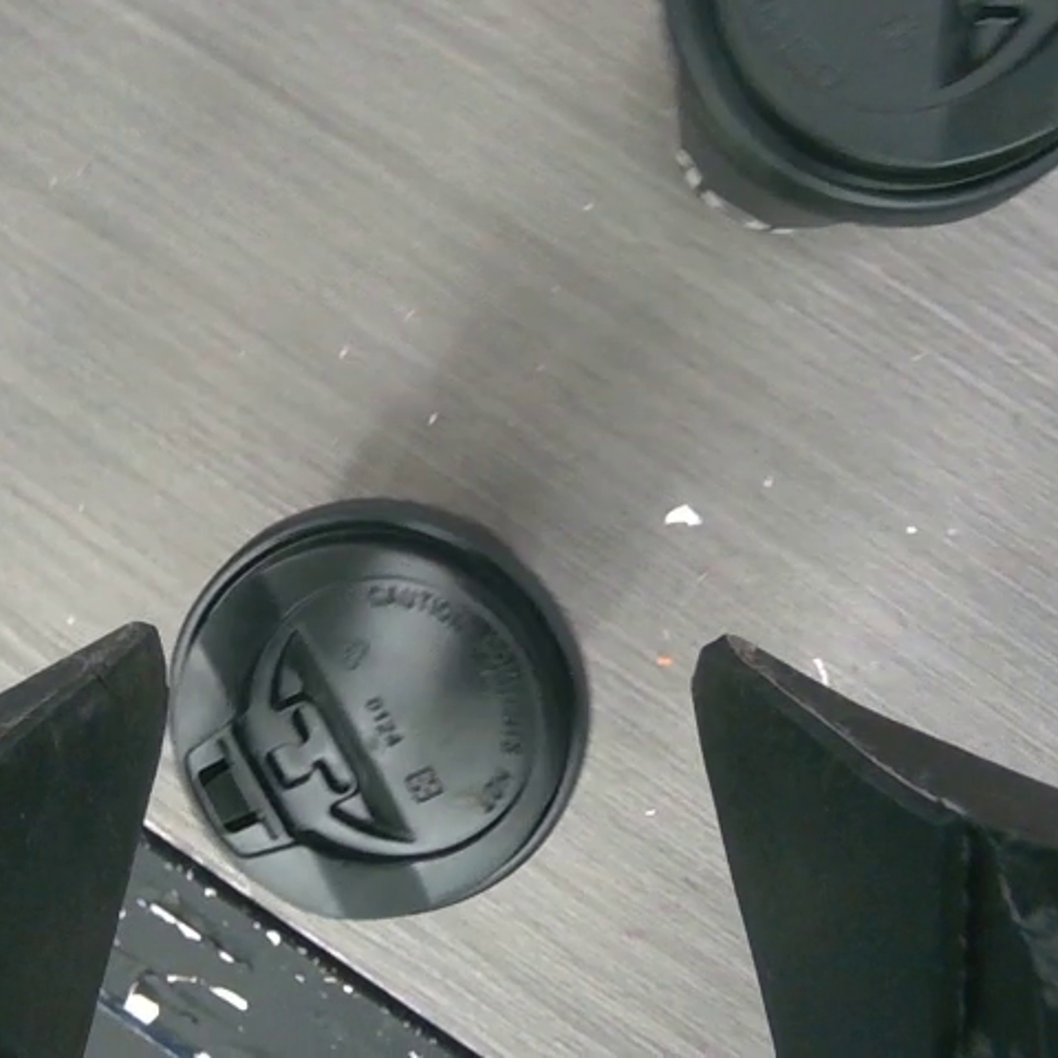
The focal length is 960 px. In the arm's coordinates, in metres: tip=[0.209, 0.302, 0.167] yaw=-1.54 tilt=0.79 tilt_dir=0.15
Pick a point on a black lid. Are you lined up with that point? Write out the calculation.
Black lid: at (378, 662)
Going straight down, the gripper lands at: (454, 613)
Gap right in the image ≈ -0.015 m
Gap up in the image ≈ -0.011 m
Image right, in the arm's axes = (cos(yaw), sin(yaw)) = (cos(-1.54), sin(-1.54)) = (0.031, -1.000)
Image up, in the arm's axes = (-sin(yaw), cos(yaw)) = (1.000, 0.031)
Move = gap right × image right + gap up × image up = -0.015 × (0.031, -1.000) + (-0.011) × (1.000, 0.031) = (-0.011, 0.015) m
New position = tip + move = (0.209, 0.302) + (-0.011, 0.015) = (0.198, 0.317) m
Distance to move = √((-0.011)² + 0.015²) = 0.019 m
Lined up (within 0.02 m)? 0.019 < 0.02, so yes
